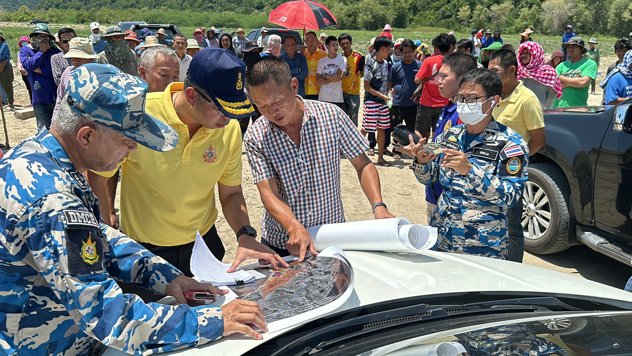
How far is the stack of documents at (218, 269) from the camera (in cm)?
208.6
